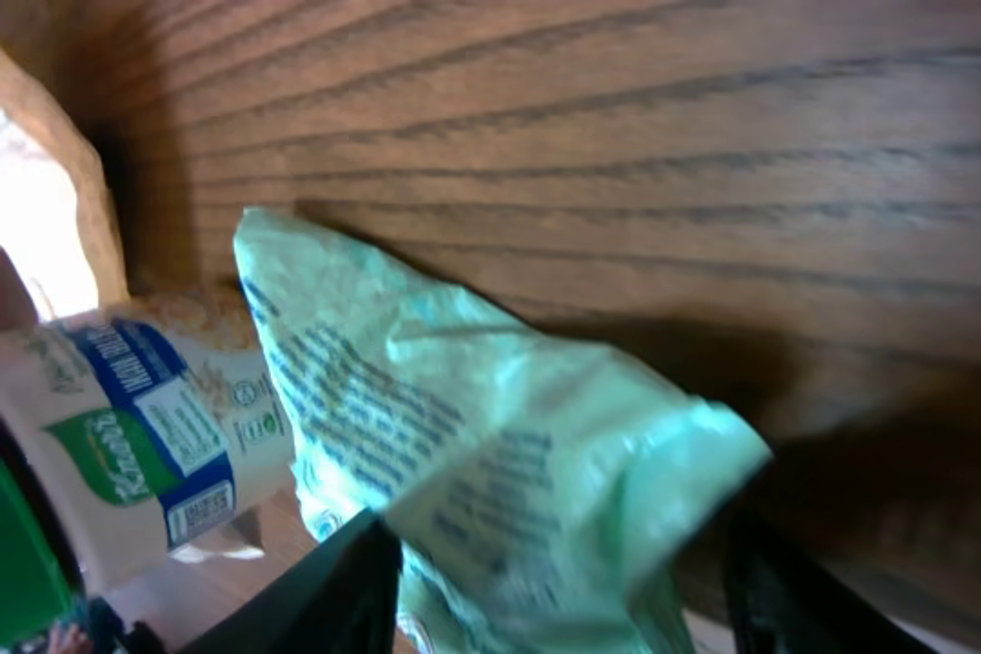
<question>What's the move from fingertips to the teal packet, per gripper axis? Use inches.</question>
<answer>left: 0.2 in; up: 0.7 in; back: 0.1 in</answer>
